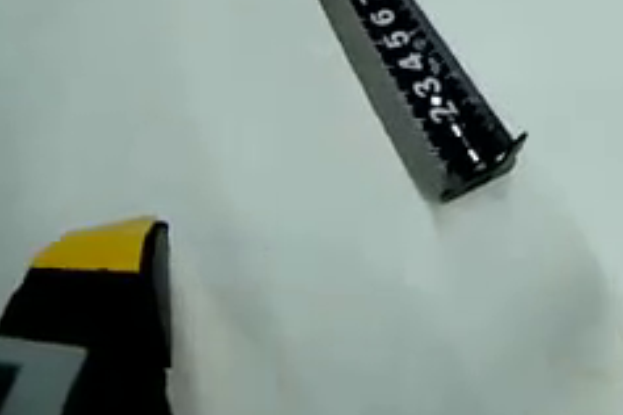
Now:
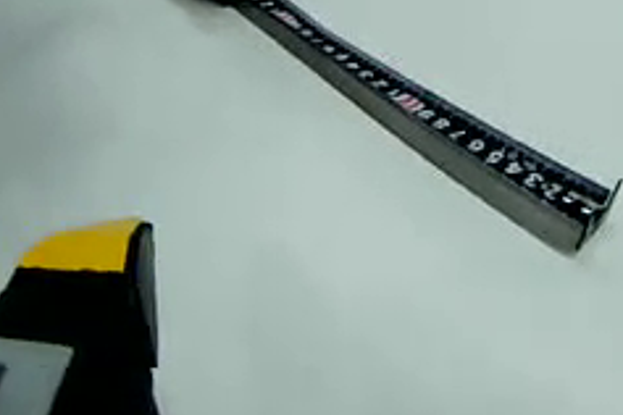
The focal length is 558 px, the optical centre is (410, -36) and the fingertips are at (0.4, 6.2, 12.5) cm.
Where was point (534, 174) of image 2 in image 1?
[432, 80]
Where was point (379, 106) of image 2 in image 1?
out of view
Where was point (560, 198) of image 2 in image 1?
[447, 124]
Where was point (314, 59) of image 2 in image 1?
out of view
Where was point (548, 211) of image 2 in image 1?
[419, 136]
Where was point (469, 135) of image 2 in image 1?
[382, 1]
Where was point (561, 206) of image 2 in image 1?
[440, 136]
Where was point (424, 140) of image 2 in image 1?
out of view
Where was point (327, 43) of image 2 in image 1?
out of view
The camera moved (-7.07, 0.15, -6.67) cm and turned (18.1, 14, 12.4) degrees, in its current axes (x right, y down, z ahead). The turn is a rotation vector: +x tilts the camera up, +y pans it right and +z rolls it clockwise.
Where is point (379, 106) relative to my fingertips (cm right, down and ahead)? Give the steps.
Match in image 1: out of view, so can't triangulate
Depth by eye ~ 25.6 cm
Right of the camera ~ -1.4 cm
Down from the camera ~ 6.7 cm
Offset = (right, down, depth) - fingertips = (-1.4, 6.7, 25.6) - (0.4, 6.2, 12.5) = (-1.8, 0.5, 13.1) cm
Between the fingers? no
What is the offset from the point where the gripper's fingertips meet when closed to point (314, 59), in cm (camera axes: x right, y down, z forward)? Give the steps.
Match in image 1: out of view, so can't triangulate
Depth by eye ~ 28.8 cm
Right of the camera ~ -5.1 cm
Down from the camera ~ 5.0 cm
Offset = (right, down, depth) - fingertips = (-5.1, 5.0, 28.8) - (0.4, 6.2, 12.5) = (-5.5, -1.2, 16.3) cm
Between the fingers? no
